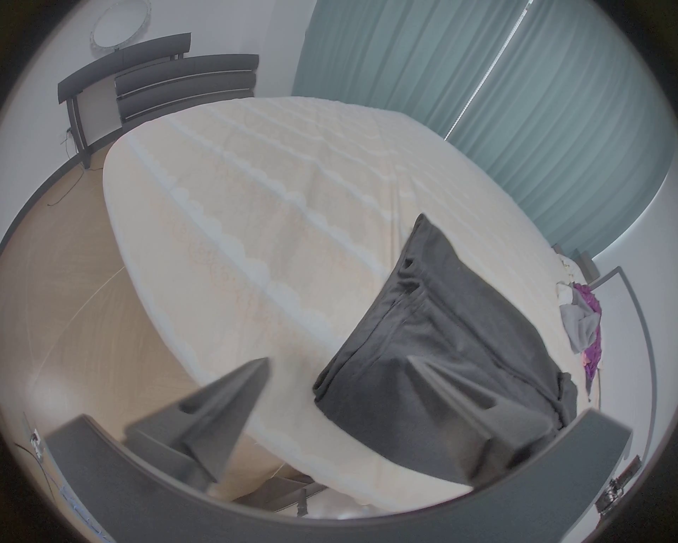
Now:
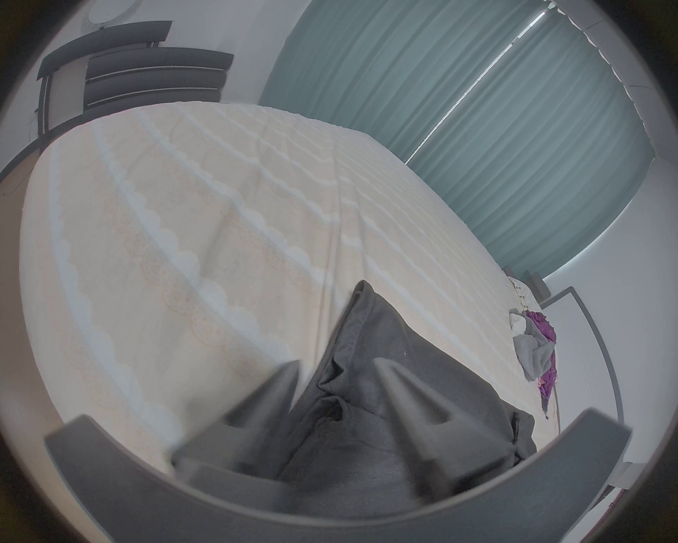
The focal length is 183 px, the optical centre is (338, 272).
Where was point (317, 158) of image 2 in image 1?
[367, 136]
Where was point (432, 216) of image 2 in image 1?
[475, 185]
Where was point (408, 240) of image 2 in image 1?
[454, 200]
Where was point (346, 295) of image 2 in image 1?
[409, 227]
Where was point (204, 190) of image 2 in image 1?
[292, 158]
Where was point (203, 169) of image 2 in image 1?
[284, 144]
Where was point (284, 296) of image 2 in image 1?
[365, 224]
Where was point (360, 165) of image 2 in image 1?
[403, 140]
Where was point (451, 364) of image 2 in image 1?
[497, 294]
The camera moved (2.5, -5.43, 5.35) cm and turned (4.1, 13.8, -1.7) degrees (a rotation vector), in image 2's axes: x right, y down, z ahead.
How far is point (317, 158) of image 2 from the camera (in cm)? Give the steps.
Match in image 1: (367, 136)
Lens distortion: too large to triangulate
Depth by eye ≈ 31.1 cm
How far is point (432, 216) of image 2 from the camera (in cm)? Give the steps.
Match in image 1: (475, 185)
Lens distortion: too large to triangulate
Depth by eye ≈ 55.8 cm
